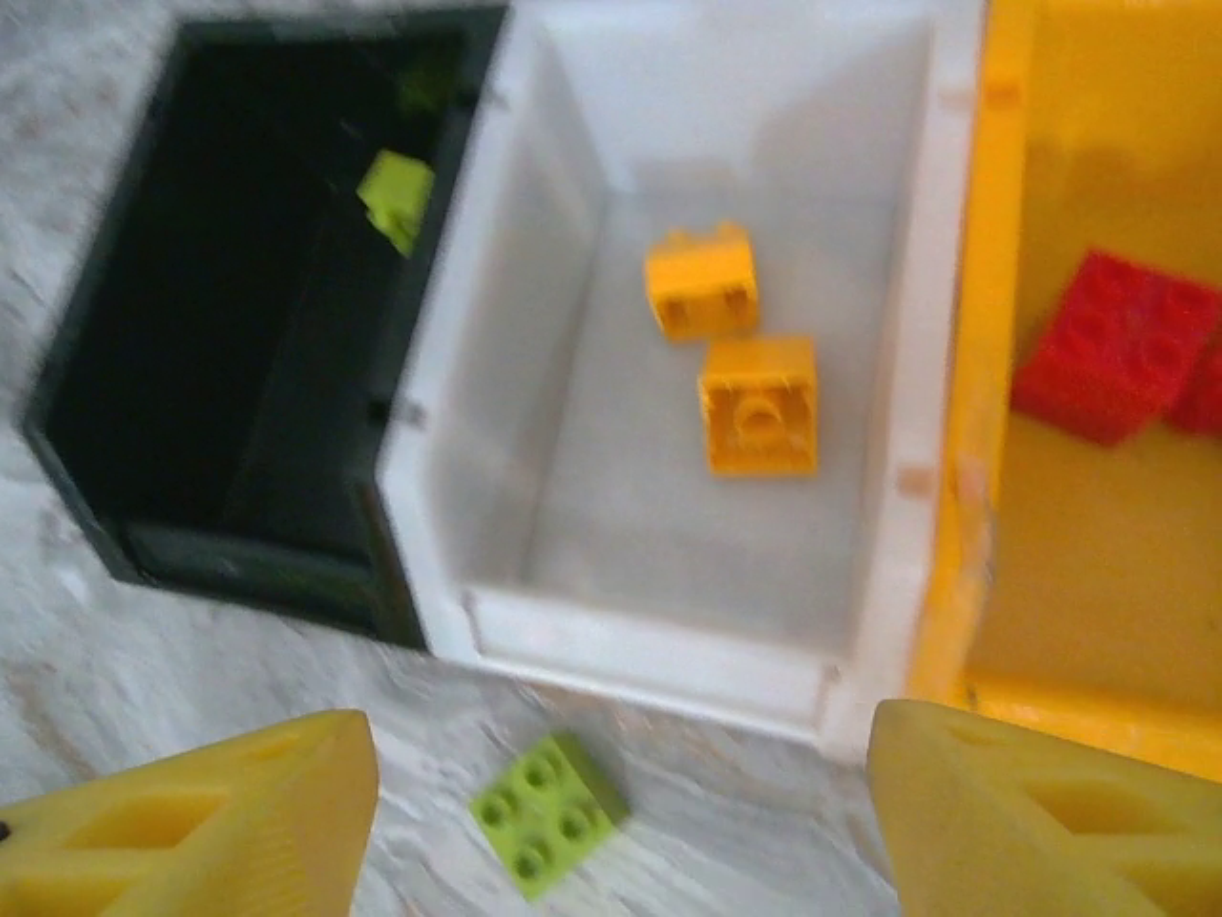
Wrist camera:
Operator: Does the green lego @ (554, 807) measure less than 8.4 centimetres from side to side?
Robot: yes
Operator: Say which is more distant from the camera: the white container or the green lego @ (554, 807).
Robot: My answer is the white container.
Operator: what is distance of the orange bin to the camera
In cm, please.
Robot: I'd estimate 20 centimetres.
